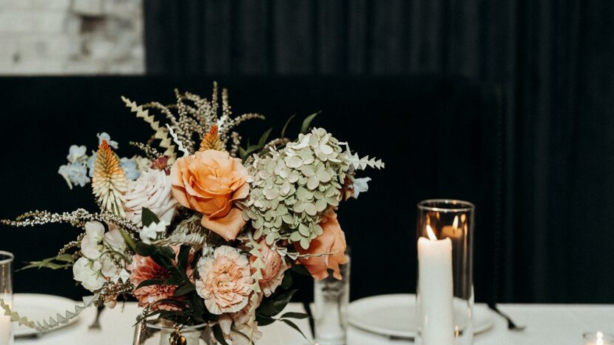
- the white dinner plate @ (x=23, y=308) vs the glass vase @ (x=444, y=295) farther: the white dinner plate
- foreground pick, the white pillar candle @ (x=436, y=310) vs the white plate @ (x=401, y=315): the white pillar candle
